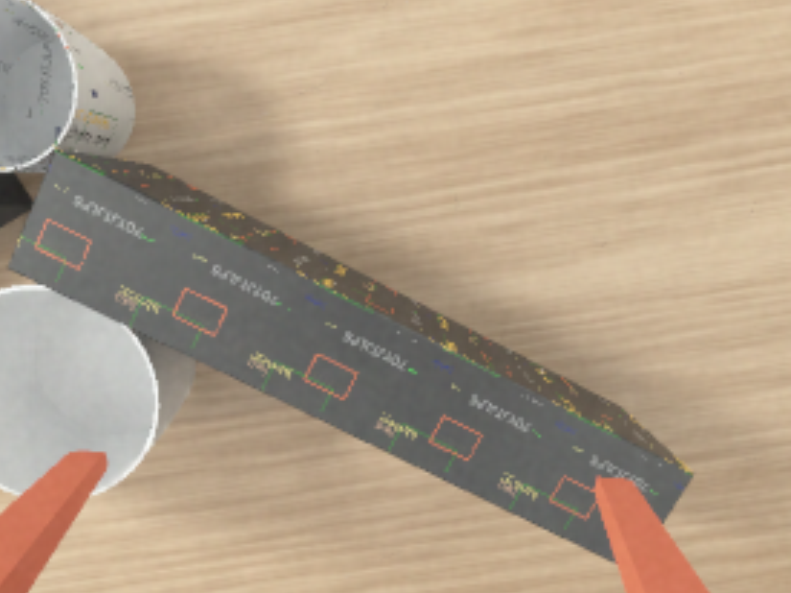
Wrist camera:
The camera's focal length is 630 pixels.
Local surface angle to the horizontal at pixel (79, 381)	0 deg
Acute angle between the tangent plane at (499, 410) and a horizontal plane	0 deg
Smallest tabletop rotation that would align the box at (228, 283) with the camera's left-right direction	27 deg
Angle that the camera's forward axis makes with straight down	8 deg
